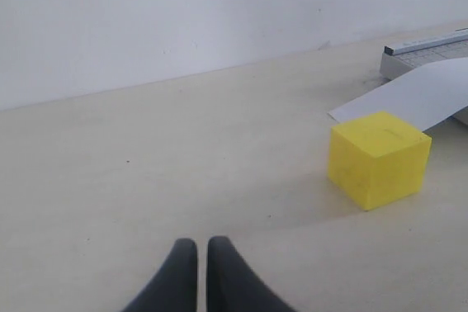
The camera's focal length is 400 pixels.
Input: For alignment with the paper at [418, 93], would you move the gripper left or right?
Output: Right.
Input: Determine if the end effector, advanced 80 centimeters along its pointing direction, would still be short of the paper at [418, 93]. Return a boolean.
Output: False
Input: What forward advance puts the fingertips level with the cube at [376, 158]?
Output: 22.3 centimeters.
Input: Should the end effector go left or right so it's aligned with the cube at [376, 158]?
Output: Right.
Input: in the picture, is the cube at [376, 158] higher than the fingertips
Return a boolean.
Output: True.
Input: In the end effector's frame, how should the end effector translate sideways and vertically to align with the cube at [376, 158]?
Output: Right by 14.4 centimeters, down by 3.5 centimeters.
